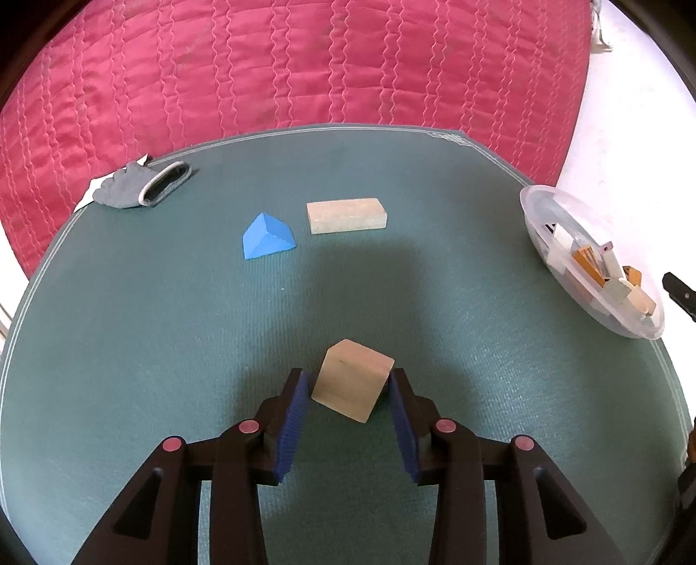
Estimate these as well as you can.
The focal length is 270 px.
the light wooden cube at (353, 373) how wide

1.1 in.

Length of the straight line joining the light wooden cube at (353, 373) and the white block at (329, 216)?

5.0 in.

Depth estimate for the white block at (329, 216), please.

7.7 in.

For this image, determine the depth of the light wooden cube at (353, 373).

4.5 in.

